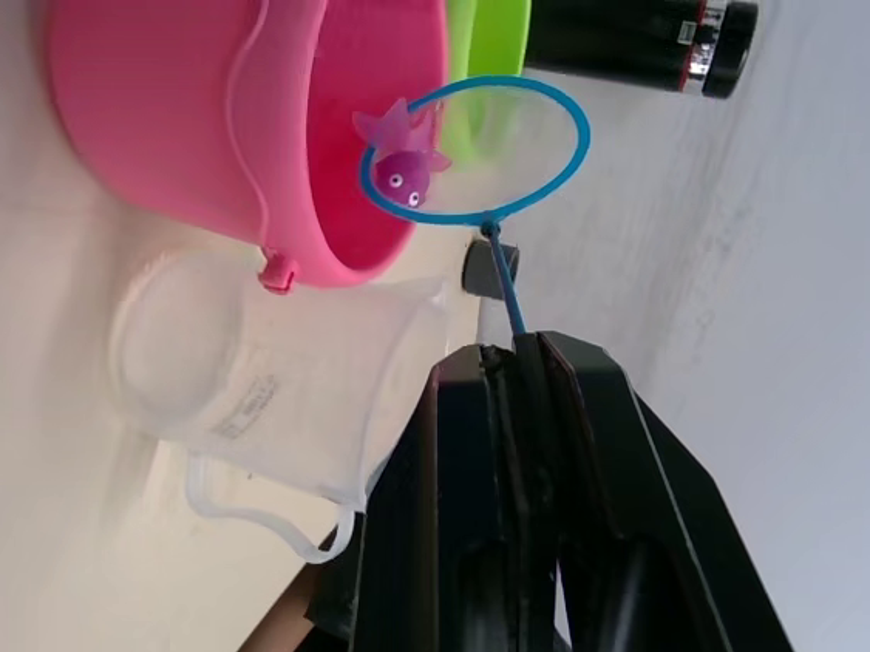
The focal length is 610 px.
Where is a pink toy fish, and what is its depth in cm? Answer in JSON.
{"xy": [399, 135], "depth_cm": 19.4}
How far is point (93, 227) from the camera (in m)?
0.219
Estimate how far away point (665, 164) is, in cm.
73.0
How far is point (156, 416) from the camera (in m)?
0.243
